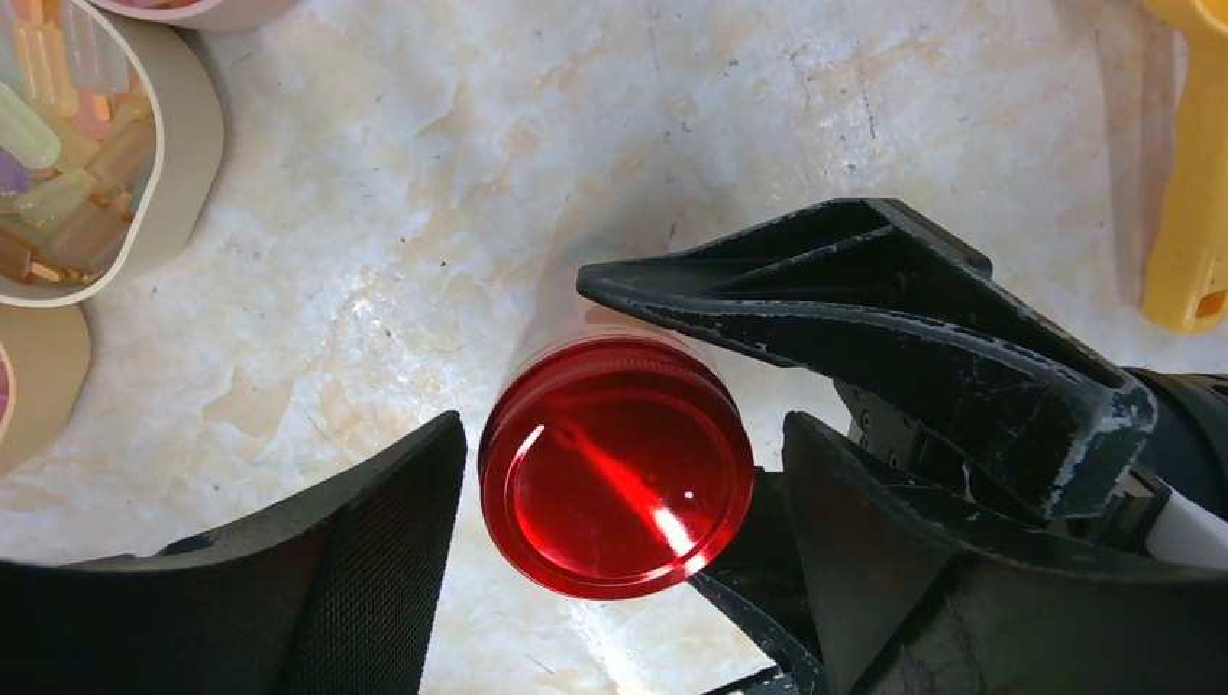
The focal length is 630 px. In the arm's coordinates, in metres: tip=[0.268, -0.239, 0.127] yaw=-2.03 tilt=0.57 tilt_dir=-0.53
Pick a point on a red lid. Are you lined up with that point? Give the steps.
Red lid: at (616, 466)
Where the gripper would land: (624, 428)
Gap right in the image: about -0.002 m
Gap up in the image: about -0.004 m
Image right, in the arm's axes = (cos(yaw), sin(yaw)) = (cos(-2.03), sin(-2.03)) = (-0.443, -0.896)
Image up, in the arm's axes = (-sin(yaw), cos(yaw)) = (0.896, -0.443)
Move = gap right * image right + gap up * image up = -0.002 * (-0.443, -0.896) + (-0.004) * (0.896, -0.443) = (-0.003, 0.004) m
Goal = tip + move = (0.268, -0.239) + (-0.003, 0.004) = (0.265, -0.235) m
Distance to move = sqrt((-0.003)^2 + 0.004^2) = 0.005 m
Lined up (within 0.02 m)? 0.005 < 0.02, so yes
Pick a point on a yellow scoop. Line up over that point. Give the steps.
Yellow scoop: at (1188, 264)
Where the gripper would land: (624, 428)
Gap right in the image: about 0.221 m
Gap up in the image: about 0.025 m
Image right, in the arm's axes = (cos(yaw), sin(yaw)) = (cos(-2.03), sin(-2.03)) = (-0.443, -0.896)
Image up, in the arm's axes = (-sin(yaw), cos(yaw)) = (0.896, -0.443)
Move = gap right * image right + gap up * image up = 0.221 * (-0.443, -0.896) + 0.025 * (0.896, -0.443) = (-0.076, -0.209) m
Goal = tip + move = (0.268, -0.239) + (-0.076, -0.209) = (0.192, -0.448) m
Distance to move = sqrt((-0.076)^2 + (-0.209)^2) = 0.222 m
Already lined up (within 0.02 m)? 0.222 >= 0.02, so no
